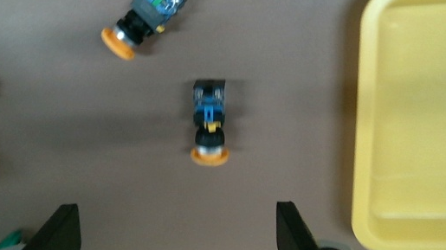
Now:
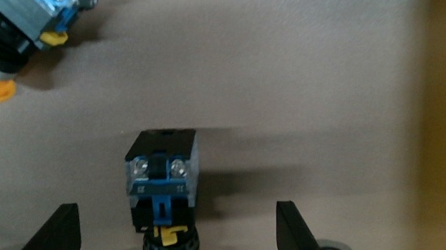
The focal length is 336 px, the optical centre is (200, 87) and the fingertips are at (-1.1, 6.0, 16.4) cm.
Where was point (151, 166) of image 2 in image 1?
[205, 92]
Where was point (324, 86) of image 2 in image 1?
[291, 59]
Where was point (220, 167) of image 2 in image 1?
[236, 102]
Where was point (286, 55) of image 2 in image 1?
[273, 43]
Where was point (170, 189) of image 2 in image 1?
[213, 103]
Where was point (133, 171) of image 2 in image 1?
[196, 94]
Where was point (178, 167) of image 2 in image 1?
[218, 93]
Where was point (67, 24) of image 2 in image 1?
[165, 22]
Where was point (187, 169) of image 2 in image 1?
[222, 95]
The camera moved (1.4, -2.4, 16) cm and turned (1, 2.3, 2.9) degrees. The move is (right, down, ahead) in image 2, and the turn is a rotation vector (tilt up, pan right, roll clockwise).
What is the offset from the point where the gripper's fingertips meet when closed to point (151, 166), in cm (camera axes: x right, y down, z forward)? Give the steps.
Same point in image 1: (205, 92)
Lens distortion: small
Corrected for the turn = (205, 92) rotated by (-1, -2.3, -2.9) degrees = (192, 98)
Parallax in y = 98 − 166 = -68 px
Pixels from centre = 98 − 87 = 11 px
Depth = (focal length × move down − pixels from centre × move ahead) / parallax = (336 × (-2.4) − 11 × 16) / (-68) = (-806.4 − 176) / (-68) = -982.4 / (-68) = 14.4 cm
Right of the camera = (x − centre x) × depth / focal length = (151 − 200) × 14.4 / 336 = -2.1 cm
Down from the camera = (y − centre y) × depth / focal length = (166 − 87) × 14.4 / 336 = 3.4 cm
Offset = (right, down, depth) − fingertips = (-2.1, 3.4, 14.4) − (-1.1, 6.0, 16.4) = (-1.0, -2.6, -2.0) cm
Between the fingers? no
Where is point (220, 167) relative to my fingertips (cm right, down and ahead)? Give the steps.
Same point in image 1: (236, 102)
Lens distortion: small
Corrected for the turn = (236, 102) rotated by (-1, -2.3, -2.9) degrees = (223, 106)
Parallax in y = 106 − 167 = -61 px
Pixels from centre = 106 − 87 = 19 px
Depth = (focal length × move down − pixels from centre × move ahead) / parallax = (336 × (-2.4) − 19 × 16) / (-61) = (-806.4 − 304) / (-61) = -1110.4 / (-61) = 18.2 cm
Right of the camera = (x − centre x) × depth / focal length = (220 − 200) × 18.2 / 336 = 1.1 cm
Down from the camera = (y − centre y) × depth / focal length = (167 − 87) × 18.2 / 336 = 4.3 cm
Offset = (right, down, depth) − fingertips = (1.1, 4.3, 18.2) − (-1.1, 6.0, 16.4) = (2.2, -1.7, 1.8) cm
Between the fingers? no
